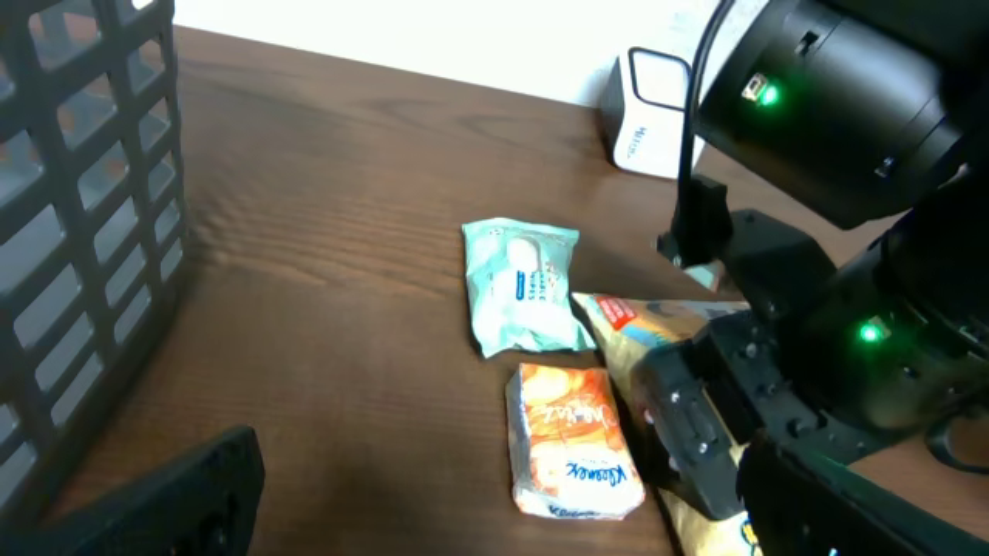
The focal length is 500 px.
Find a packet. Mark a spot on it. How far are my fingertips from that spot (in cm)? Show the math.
Where the fingertips would meet: pixel (492, 456), depth ~ 9.5 cm
Packet: pixel (519, 252), depth ~ 31.8 cm
Ahead = object depth - fingertip depth = 31.8 - 9.5 = 22.3 cm
Right of the fingertips ~ 1.5 cm
Down from the fingertips ~ -5.1 cm
Total distance = sqrt(ahead**2 + right**2 + down**2) = sqrt(22.3**2 + 1.5**2 + (-5.1)**2) = 22.9 cm
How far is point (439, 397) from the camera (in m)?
0.267
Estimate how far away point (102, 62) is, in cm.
14.7
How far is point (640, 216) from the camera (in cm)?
44.8
